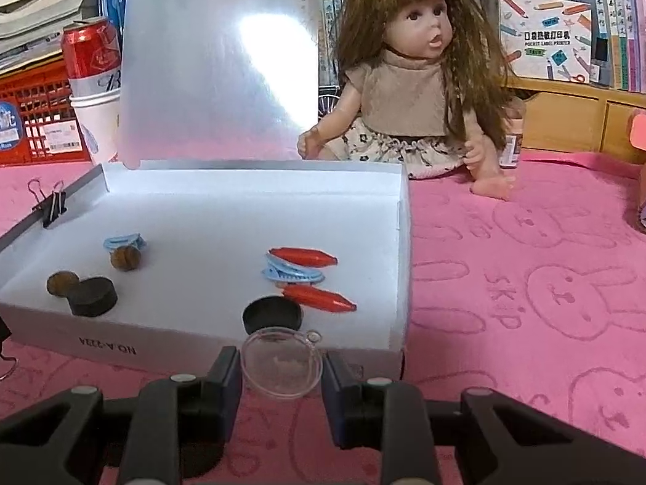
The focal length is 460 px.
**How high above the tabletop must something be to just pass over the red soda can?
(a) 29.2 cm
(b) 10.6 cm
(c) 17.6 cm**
c

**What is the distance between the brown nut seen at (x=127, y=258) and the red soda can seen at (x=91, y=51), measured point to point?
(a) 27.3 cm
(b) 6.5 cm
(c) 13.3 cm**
a

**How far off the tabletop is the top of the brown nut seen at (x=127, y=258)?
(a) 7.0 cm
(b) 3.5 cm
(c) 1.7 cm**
c

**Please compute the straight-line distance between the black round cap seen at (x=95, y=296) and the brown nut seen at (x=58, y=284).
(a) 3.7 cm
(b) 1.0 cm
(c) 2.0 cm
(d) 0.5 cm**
a

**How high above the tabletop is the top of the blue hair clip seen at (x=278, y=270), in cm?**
1.5 cm

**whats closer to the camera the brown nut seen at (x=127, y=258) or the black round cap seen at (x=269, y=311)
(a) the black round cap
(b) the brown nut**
a

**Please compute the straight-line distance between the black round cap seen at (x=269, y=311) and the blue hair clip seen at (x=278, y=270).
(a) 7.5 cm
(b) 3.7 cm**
b

